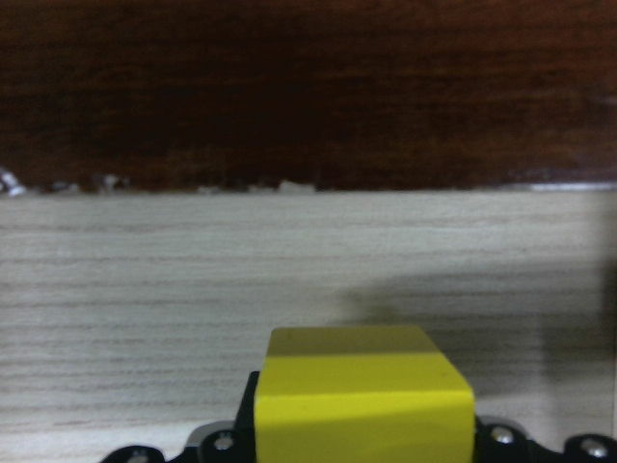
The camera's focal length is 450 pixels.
camera range to the drawer floor near (194, 289): 6.7 in
the block near (362, 394) distance to camera: 4.0 in
the drawer floor near (194, 289) to the block near (362, 394) straight line: 3.6 in
the surface at (270, 151) depth (from camera): 6.2 in
